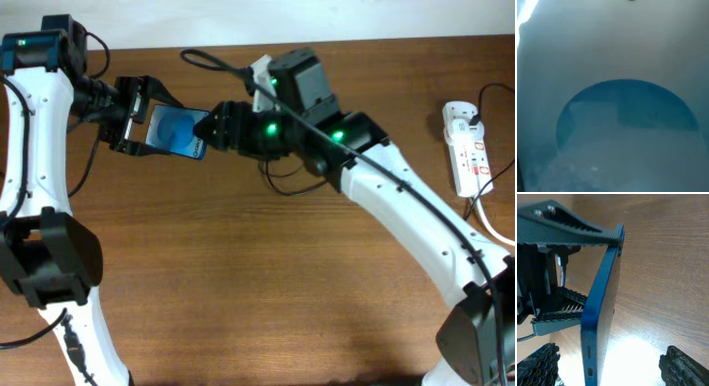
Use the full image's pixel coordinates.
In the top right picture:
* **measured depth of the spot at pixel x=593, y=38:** 69 millimeters
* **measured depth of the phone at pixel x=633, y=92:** 75 millimeters
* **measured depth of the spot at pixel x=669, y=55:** 68 millimeters
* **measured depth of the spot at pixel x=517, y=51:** 72 millimeters
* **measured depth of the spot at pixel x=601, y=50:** 70 millimeters
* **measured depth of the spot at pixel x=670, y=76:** 71 millimeters
